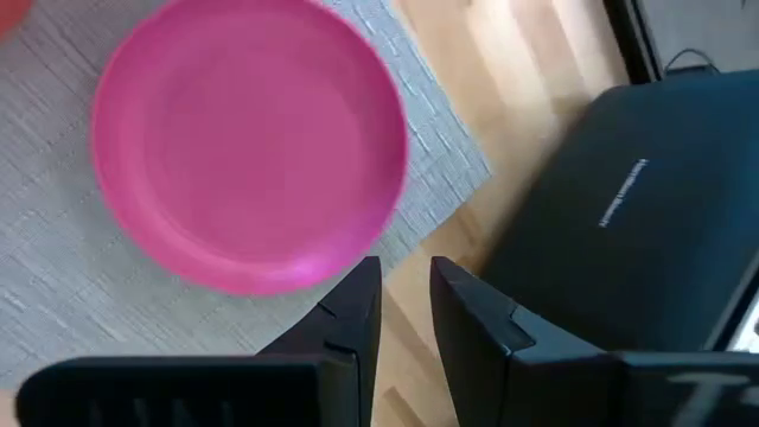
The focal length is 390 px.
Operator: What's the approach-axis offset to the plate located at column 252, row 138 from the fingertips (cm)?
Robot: Around 17.2 centimetres to go.
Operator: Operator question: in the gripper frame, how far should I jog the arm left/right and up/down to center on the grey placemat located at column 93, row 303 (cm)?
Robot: The gripper should go 20.1 centimetres left and 8.9 centimetres down.
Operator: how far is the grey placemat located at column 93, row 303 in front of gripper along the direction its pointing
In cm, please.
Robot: 12.1 centimetres from the fingertips.
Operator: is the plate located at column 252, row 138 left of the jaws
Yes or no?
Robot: yes
